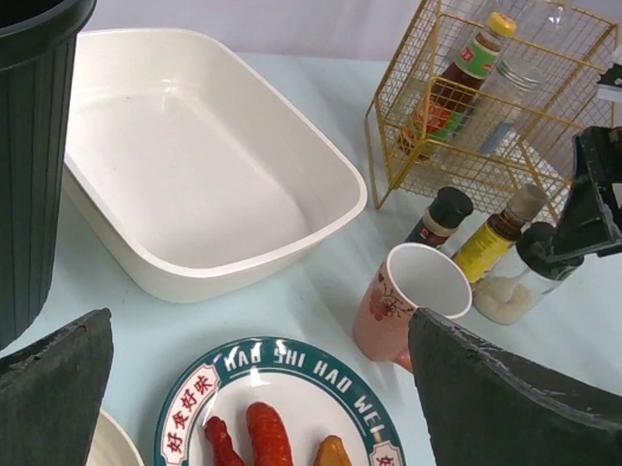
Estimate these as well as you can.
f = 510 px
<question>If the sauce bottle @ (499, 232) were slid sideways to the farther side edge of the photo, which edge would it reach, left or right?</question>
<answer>left</answer>
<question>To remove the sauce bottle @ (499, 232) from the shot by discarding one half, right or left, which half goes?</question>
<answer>right</answer>
